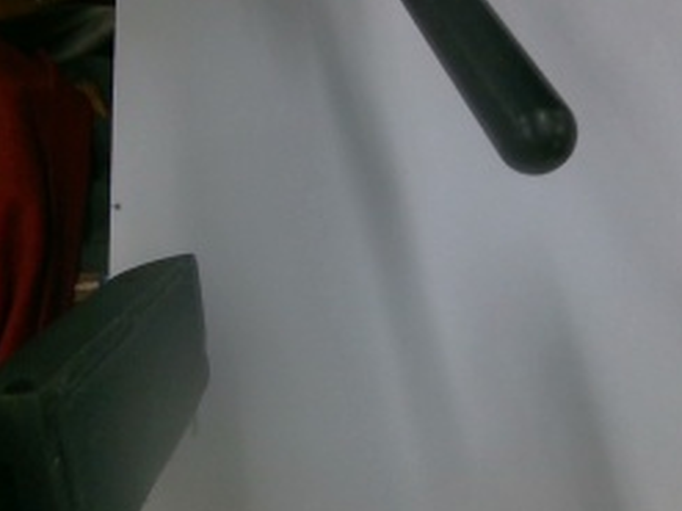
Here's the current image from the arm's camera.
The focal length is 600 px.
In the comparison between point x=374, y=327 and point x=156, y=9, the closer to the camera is point x=374, y=327.
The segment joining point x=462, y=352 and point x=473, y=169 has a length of six centimetres.
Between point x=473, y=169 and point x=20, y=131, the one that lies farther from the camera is point x=20, y=131.
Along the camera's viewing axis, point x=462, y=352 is seventeen centimetres out.
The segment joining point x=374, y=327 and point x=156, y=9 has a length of fourteen centimetres.
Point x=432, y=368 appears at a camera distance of seventeen centimetres.
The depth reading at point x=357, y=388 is seventeen centimetres.
